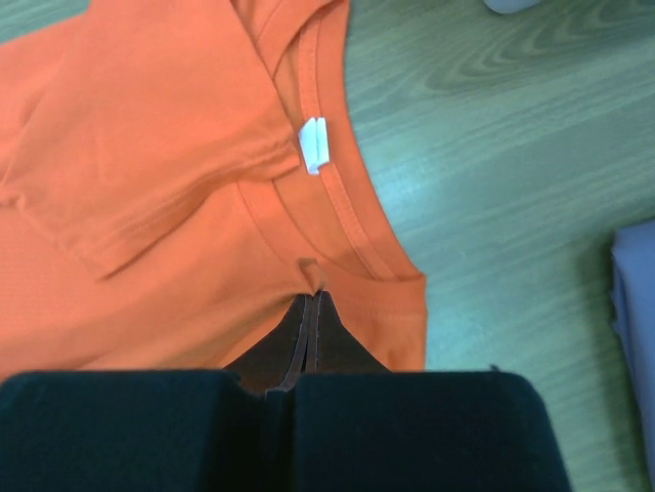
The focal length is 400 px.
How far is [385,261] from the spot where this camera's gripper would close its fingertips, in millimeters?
112

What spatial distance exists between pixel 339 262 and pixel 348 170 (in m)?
0.058

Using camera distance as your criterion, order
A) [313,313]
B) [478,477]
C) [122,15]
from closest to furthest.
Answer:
[478,477]
[313,313]
[122,15]

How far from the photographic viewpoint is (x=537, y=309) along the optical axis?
0.254 m

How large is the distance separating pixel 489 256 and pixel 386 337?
0.273 ft

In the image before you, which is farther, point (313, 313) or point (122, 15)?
point (122, 15)

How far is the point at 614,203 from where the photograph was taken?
0.253 m

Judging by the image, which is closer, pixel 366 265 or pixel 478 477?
pixel 478 477

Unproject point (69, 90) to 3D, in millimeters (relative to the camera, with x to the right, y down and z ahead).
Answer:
(-164, -99, 250)

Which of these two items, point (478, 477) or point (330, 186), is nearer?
point (478, 477)

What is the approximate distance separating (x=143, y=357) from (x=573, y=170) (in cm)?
29.2

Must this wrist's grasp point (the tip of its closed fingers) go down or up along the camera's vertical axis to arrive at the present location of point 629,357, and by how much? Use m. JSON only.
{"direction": "down", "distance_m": 0.046}

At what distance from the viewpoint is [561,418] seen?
255 mm

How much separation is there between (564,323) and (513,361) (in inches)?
1.60

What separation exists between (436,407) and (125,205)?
0.262 m

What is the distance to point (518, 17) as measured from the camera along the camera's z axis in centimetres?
25.1

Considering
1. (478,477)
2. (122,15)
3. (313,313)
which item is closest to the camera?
(478,477)

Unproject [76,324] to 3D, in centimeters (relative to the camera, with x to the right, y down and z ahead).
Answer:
(-16.1, 4.8, 25.2)

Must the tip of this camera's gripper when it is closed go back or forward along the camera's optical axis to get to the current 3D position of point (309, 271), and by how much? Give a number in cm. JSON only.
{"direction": "forward", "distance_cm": 10.3}

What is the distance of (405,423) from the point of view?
0.102 ft

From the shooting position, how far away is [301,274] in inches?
9.87

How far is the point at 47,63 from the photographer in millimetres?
250

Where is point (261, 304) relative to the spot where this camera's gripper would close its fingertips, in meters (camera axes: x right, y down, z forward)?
(-0.036, 0.015, 0.096)

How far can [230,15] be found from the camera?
250mm

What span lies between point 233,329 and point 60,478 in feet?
0.730

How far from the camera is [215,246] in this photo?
0.252 meters

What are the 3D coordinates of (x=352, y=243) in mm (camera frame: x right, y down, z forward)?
(14, -3, 252)
